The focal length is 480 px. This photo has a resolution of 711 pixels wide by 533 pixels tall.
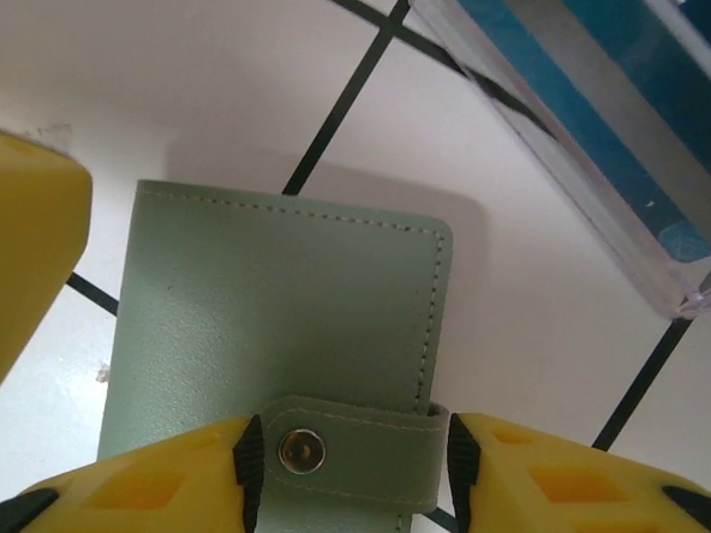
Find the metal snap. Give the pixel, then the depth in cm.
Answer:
(299, 451), 10.0 cm

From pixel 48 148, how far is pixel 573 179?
5.41 inches

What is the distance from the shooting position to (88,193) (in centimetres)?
7.3

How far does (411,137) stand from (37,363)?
11.7cm

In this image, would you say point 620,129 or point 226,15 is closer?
point 620,129

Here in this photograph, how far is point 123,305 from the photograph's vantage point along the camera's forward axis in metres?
0.103

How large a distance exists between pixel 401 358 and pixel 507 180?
0.052 meters

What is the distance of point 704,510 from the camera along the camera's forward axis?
0.058 meters

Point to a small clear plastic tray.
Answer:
(549, 166)

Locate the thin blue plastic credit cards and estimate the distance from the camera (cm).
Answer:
(609, 81), 9.6 cm

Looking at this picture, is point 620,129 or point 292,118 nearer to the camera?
point 620,129

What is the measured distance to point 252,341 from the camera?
10.1 cm

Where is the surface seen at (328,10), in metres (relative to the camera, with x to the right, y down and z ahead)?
(-0.007, -0.066, 0.121)

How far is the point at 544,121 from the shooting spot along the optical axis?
0.112 meters

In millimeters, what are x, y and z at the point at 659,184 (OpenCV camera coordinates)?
(64, -17, 101)

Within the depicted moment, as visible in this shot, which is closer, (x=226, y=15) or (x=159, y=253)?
(x=159, y=253)

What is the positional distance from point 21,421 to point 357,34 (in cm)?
13.8

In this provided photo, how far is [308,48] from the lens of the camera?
0.398ft

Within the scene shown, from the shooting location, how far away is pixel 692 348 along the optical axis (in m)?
0.117

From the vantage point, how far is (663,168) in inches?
3.86
